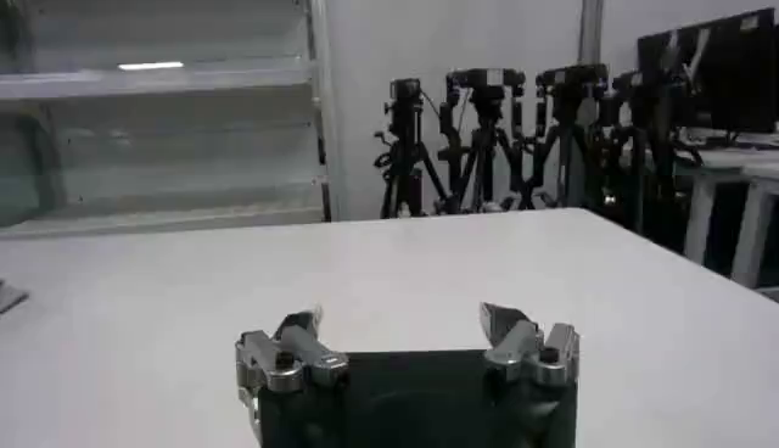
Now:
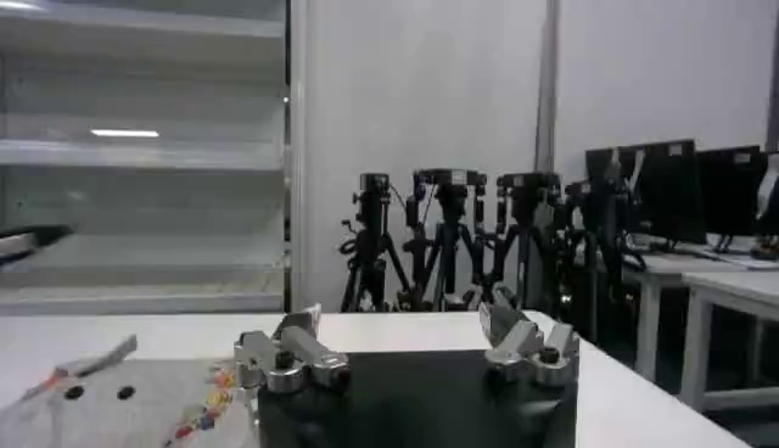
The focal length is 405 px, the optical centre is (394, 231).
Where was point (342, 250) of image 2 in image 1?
[377, 163]
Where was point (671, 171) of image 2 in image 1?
[739, 52]
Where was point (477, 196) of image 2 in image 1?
[515, 97]
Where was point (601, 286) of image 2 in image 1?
[648, 189]
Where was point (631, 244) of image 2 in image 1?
[685, 139]
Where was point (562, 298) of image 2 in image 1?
[606, 199]
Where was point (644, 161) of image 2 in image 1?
[708, 41]
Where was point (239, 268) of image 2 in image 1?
[278, 188]
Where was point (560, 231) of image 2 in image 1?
[606, 129]
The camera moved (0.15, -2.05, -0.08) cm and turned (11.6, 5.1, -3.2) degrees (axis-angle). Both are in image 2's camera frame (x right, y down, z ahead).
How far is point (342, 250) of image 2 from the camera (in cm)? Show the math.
Match in image 1: (377, 163)
Lens distortion: small
Corrected for the turn = (377, 163) rotated by (-11.6, -5.1, 3.2) degrees = (343, 244)
Shift in y = 244 − 250 = -6 px, too small to triangulate
Depth ≈ 138.8 cm
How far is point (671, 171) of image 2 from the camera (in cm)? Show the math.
Match in image 1: (739, 52)
Lens distortion: small
Corrected for the turn = (739, 52) rotated by (-11.6, -5.1, 3.2) degrees = (670, 167)
Shift in y = 167 − 171 = -4 px, too small to triangulate
Depth ≈ 137.7 cm
